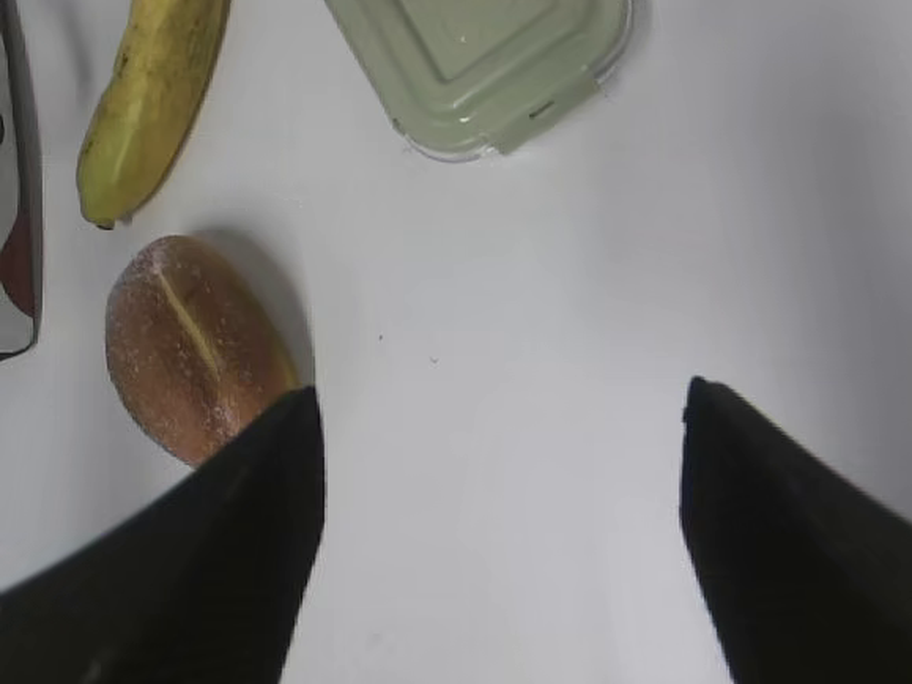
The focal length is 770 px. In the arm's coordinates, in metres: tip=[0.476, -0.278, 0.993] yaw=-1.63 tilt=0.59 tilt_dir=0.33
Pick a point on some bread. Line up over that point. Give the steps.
Bread: at (189, 345)
Where the gripper would land: (615, 394)
Gap right in the image: about -0.176 m
Gap up in the image: about 0.023 m
Image right, in the arm's axes = (cos(yaw), sin(yaw)) = (cos(-1.63), sin(-1.63)) = (-0.059, -0.998)
Image up, in the arm's axes = (-sin(yaw), cos(yaw)) = (0.998, -0.059)
Move = gap right * image right + gap up * image up = -0.176 * (-0.059, -0.998) + 0.023 * (0.998, -0.059) = (0.033, 0.174) m
New position = tip + move = (0.476, -0.278) + (0.033, 0.174) = (0.509, -0.104) m
Distance to move = sqrt(0.033^2 + 0.174^2) = 0.177 m
Lined up already (within 0.02 m)? 0.177 >= 0.02, so no
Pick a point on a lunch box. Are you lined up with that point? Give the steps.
Lunch box: at (467, 29)
Where the gripper would land: (615, 394)
Gap right in the image: about -0.048 m
Gap up in the image: about 0.140 m
Image right, in the arm's axes = (cos(yaw), sin(yaw)) = (cos(-1.63), sin(-1.63)) = (-0.059, -0.998)
Image up, in the arm's axes = (-sin(yaw), cos(yaw)) = (0.998, -0.059)
Move = gap right * image right + gap up * image up = -0.048 * (-0.059, -0.998) + 0.140 * (0.998, -0.059) = (0.143, 0.040) m
New position = tip + move = (0.476, -0.278) + (0.143, 0.040) = (0.619, -0.238) m
Distance to move = sqrt(0.143^2 + 0.040^2) = 0.148 m
Lined up (within 0.02 m)? 0.148 >= 0.02, so no
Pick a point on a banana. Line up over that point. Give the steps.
Banana: at (155, 70)
Where the gripper would land: (615, 394)
Gap right in the image: about -0.213 m
Gap up in the image: about 0.154 m
Image right, in the arm's axes = (cos(yaw), sin(yaw)) = (cos(-1.63), sin(-1.63)) = (-0.059, -0.998)
Image up, in the arm's axes = (-sin(yaw), cos(yaw)) = (0.998, -0.059)
Move = gap right * image right + gap up * image up = -0.213 * (-0.059, -0.998) + 0.154 * (0.998, -0.059) = (0.166, 0.203) m
New position = tip + move = (0.476, -0.278) + (0.166, 0.203) = (0.642, -0.075) m
Distance to move = sqrt(0.166^2 + 0.203^2) = 0.262 m
Lined up already (within 0.02 m)? 0.262 >= 0.02, so no
